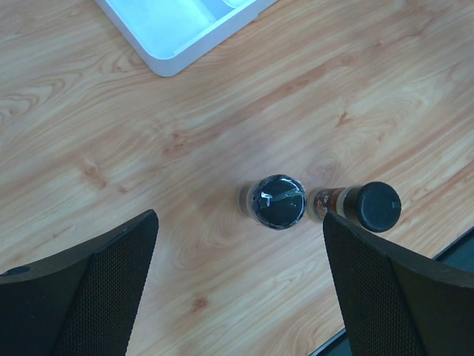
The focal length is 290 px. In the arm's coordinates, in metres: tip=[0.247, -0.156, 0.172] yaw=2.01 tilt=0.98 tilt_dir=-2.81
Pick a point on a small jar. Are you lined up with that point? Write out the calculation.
Small jar: at (371, 205)
Going straight down, the gripper lands at: (216, 216)
Error right in the picture ≈ 0.113 m
Error up in the picture ≈ 0.010 m
Picture right, in the arm's axes = (cos(yaw), sin(yaw)) = (cos(2.01), sin(2.01)) = (-0.425, 0.905)
Picture up, in the arm's axes = (-sin(yaw), cos(yaw)) = (-0.905, -0.425)
Move = error right × picture right + error up × picture up = 0.113 × (-0.425, 0.905) + 0.010 × (-0.905, -0.425) = (-0.057, 0.098) m
Goal = tip + move = (0.247, -0.156) + (-0.057, 0.098) = (0.190, -0.058) m
Length of the move = √((-0.057)² + 0.098²) = 0.113 m
Lined up (within 0.02 m)? 0.113 ≥ 0.02, so no
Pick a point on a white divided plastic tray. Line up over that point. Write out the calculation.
White divided plastic tray: at (172, 33)
Going straight down, the gripper lands at: (216, 216)
Error right in the picture ≈ -0.053 m
Error up in the picture ≈ 0.197 m
Picture right, in the arm's axes = (cos(yaw), sin(yaw)) = (cos(2.01), sin(2.01)) = (-0.425, 0.905)
Picture up, in the arm's axes = (-sin(yaw), cos(yaw)) = (-0.905, -0.425)
Move = error right × picture right + error up × picture up = -0.053 × (-0.425, 0.905) + 0.197 × (-0.905, -0.425) = (-0.156, -0.132) m
Goal = tip + move = (0.247, -0.156) + (-0.156, -0.132) = (0.091, -0.288) m
Length of the move = √((-0.156)² + (-0.132)²) = 0.204 m
Already lined up (within 0.02 m)? 0.204 ≥ 0.02, so no
